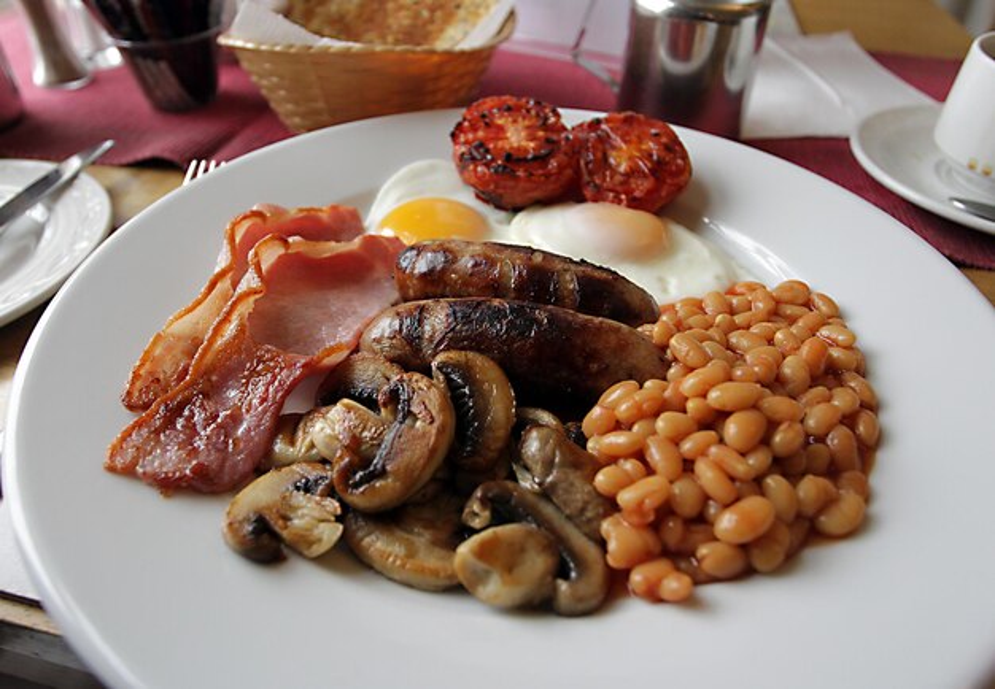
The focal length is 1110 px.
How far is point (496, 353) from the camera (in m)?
0.381
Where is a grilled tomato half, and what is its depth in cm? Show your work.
Location: (514, 151)
Edges: (456, 124), (576, 180)
Size in pixels = sqrt((576 - 456)^2 + (180 - 124)^2) = 132 px
Actual size: about 5.7 cm
Distance from the camera = focal length * actual size / size in pixels = 1110 * 5.7 / 132 = 47.9 cm
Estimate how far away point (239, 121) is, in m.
0.600
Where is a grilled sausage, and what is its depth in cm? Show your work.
Location: (518, 342)
Edges: (369, 326), (665, 364)
Size in pixels = sqrt((665 - 369)^2 + (364 - 326)^2) = 298 px
Actual size: about 10.3 cm
Distance from the camera = focal length * actual size / size in pixels = 1110 * 10.3 / 298 = 38.4 cm
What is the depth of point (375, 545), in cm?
34.7
